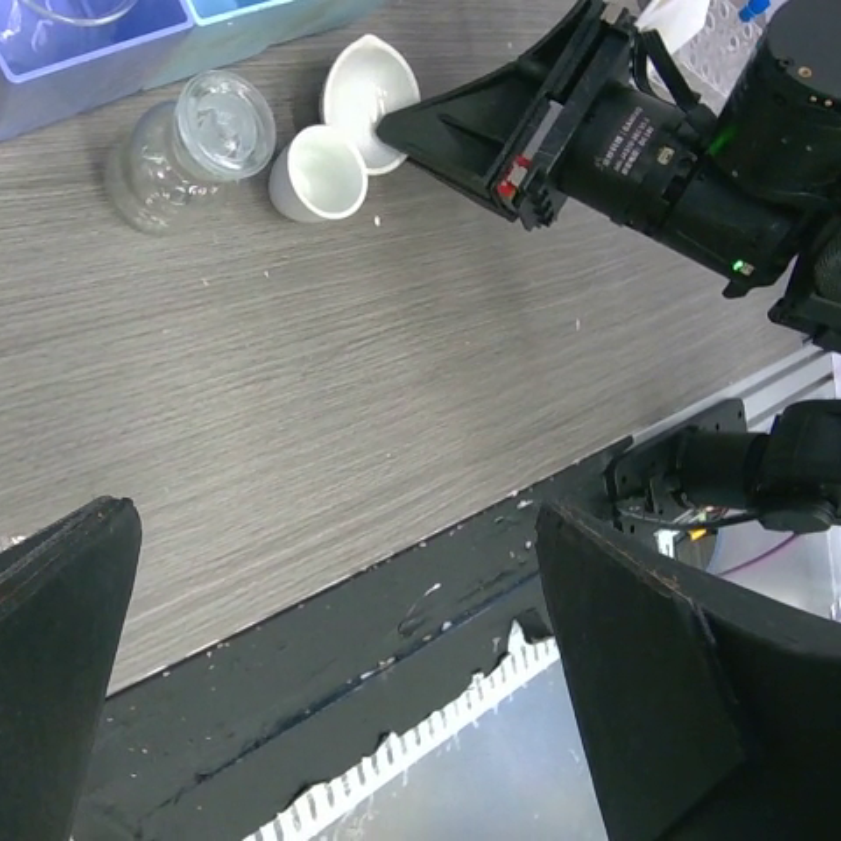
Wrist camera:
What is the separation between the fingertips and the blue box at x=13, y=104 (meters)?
That's about 0.20 m.

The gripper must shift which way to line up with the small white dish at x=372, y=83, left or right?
Pretty sure it's right.

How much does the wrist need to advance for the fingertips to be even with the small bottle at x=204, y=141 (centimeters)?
15 cm forward.

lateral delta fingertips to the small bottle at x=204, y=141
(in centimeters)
Around 5 cm to the left.

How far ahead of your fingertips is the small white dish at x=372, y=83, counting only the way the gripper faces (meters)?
That'd be 0.30 m.

